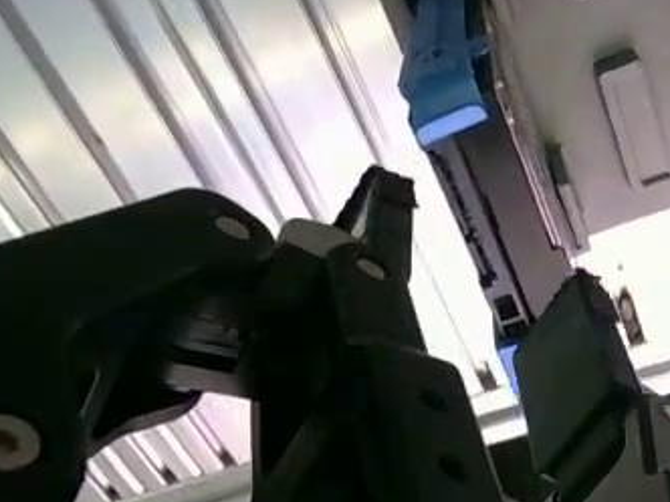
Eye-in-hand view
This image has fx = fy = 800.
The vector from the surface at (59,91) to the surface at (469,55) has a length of 23.0cm.
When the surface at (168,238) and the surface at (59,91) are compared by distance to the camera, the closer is the surface at (168,238).
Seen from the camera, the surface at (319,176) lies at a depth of 37.4cm.
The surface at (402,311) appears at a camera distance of 10.7cm.
